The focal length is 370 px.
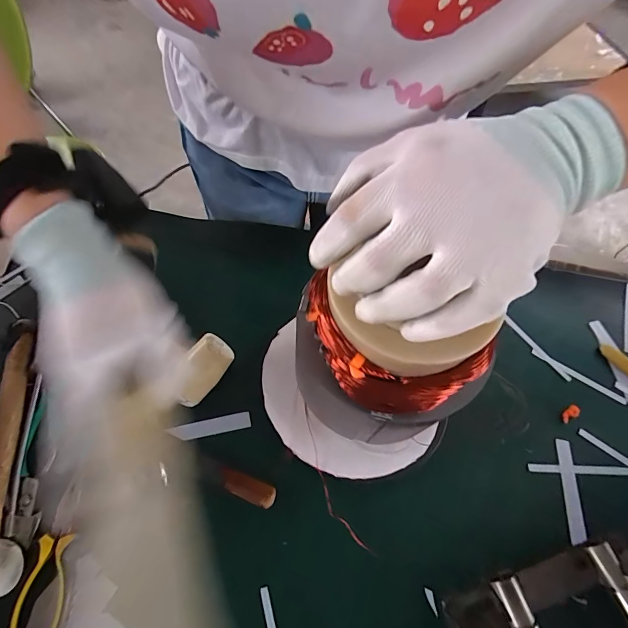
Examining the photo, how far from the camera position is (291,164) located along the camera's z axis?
39.0 cm

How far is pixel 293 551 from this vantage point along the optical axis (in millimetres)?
350

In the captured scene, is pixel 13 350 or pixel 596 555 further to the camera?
pixel 13 350

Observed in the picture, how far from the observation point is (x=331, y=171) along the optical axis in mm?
398

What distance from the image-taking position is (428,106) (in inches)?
10.14

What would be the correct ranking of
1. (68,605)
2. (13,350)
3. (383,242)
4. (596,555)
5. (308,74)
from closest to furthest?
(383,242)
(308,74)
(68,605)
(596,555)
(13,350)

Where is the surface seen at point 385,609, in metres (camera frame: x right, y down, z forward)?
(0.063, 0.265, 0.329)

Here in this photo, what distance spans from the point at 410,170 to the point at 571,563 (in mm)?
374

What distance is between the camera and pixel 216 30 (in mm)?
208

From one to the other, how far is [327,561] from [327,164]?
393 mm

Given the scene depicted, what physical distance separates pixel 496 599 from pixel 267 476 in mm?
219

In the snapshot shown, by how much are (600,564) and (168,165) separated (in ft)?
6.65

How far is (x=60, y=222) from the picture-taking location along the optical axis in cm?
21.8

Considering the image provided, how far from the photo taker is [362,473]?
0.37 metres

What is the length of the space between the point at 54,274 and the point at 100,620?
0.30 meters

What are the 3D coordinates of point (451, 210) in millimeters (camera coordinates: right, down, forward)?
(62, -47, 177)

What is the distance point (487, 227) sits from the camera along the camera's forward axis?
0.18 m

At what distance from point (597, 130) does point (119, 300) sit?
0.28 meters

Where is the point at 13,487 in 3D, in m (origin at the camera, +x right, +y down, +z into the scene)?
(-0.282, 0.163, 0.324)

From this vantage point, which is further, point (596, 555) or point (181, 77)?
point (181, 77)

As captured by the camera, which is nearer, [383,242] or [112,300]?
[383,242]

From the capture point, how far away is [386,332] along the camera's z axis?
0.713ft

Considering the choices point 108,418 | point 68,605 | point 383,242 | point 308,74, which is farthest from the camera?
point 68,605
